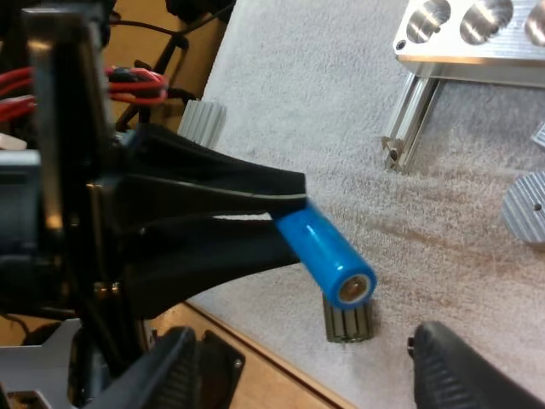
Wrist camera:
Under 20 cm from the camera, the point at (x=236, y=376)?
No.

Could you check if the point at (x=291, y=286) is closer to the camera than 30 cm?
No.

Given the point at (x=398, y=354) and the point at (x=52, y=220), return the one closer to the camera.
Between the point at (x=398, y=354) and the point at (x=52, y=220), the one closer to the camera is the point at (x=52, y=220).

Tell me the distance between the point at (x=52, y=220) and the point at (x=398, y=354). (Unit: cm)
The point at (x=52, y=220) and the point at (x=398, y=354) sit about 31.7 cm from each other.

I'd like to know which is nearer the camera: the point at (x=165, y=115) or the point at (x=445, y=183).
The point at (x=165, y=115) and the point at (x=445, y=183) differ in depth, and the closer of them is the point at (x=445, y=183).

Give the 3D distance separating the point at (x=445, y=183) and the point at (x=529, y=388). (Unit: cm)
Between the point at (x=445, y=183) and the point at (x=529, y=388), the distance is 16.8 cm.

